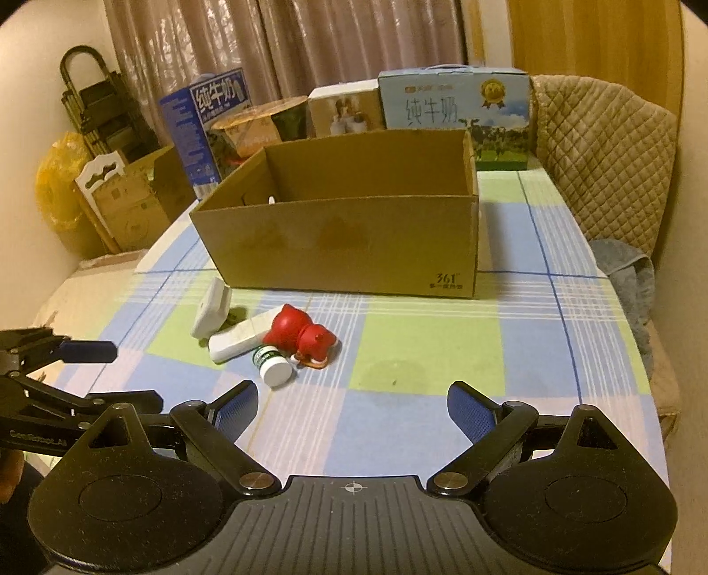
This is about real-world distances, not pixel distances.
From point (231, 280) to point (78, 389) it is 299 mm.
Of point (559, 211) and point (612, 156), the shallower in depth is point (559, 211).
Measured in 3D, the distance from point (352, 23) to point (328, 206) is 1359 mm.
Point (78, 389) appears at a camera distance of 354 mm.
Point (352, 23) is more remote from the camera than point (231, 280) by 614 mm.
